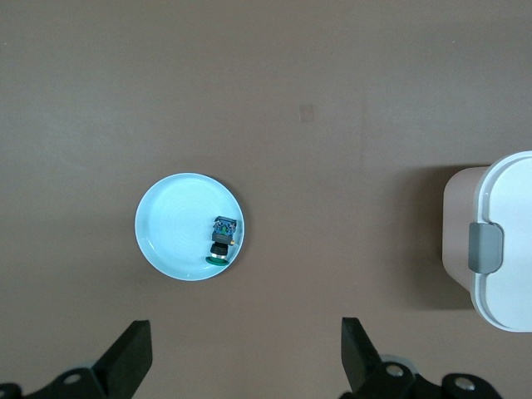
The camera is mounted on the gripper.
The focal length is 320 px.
[request] Find the left/right offset of the light blue plate near 178,211 relative to the tips of the gripper. Report lengths in cm.
[reply] left by 14.6
[request] How far ahead of your fingertips is the light blue plate near 178,211, counting only the way the gripper faces in cm?
[reply] 39.3
[request] Relative to the claw's center line in the wrist camera, how far up or down is the light blue plate near 178,211 in cm?
[reply] up by 1.3
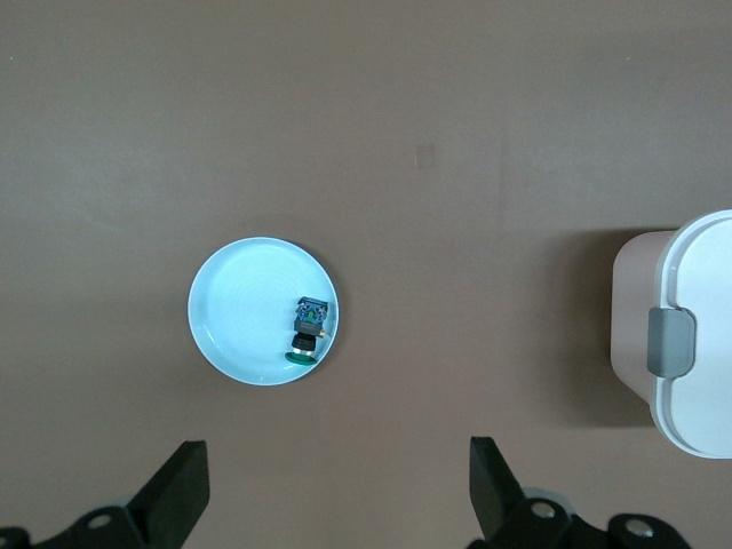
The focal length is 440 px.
[request] Find the left/right offset of the light blue plate near 247,288 relative to the tips of the gripper. Report lengths in cm.
[reply] left by 14.3
[request] How far ahead of your fingertips is the light blue plate near 247,288, counting only the way the gripper faces in cm?
[reply] 39.3
[request] Relative to the claw's center line in the wrist camera, how far up or down is the light blue plate near 247,288 in cm?
[reply] up by 1.6
